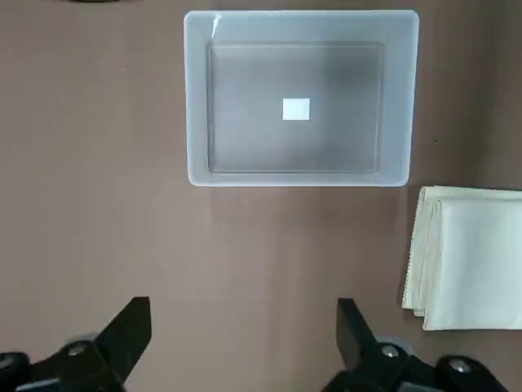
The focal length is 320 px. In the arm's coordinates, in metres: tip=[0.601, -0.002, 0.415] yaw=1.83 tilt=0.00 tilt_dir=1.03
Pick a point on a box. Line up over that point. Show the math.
Box: at (297, 177)
Going straight down, the gripper lands at: (261, 198)
Offset right in the image ≈ 0.060 m
Offset up in the image ≈ 0.040 m
Image right, in the arm's axes = (cos(yaw), sin(yaw)) = (cos(1.83), sin(1.83)) = (-0.256, 0.967)
Image up, in the arm's axes = (-sin(yaw), cos(yaw)) = (-0.967, -0.256)
Move = offset right × image right + offset up × image up = 0.060 × (-0.256, 0.967) + 0.040 × (-0.967, -0.256) = (-0.054, 0.048) m
New position = tip + move = (0.601, -0.002) + (-0.054, 0.048) = (0.547, 0.046) m
Distance to move = √((-0.054)² + 0.048²) = 0.072 m
Lined up already (within 0.02 m)? 0.072 ≥ 0.02, so no
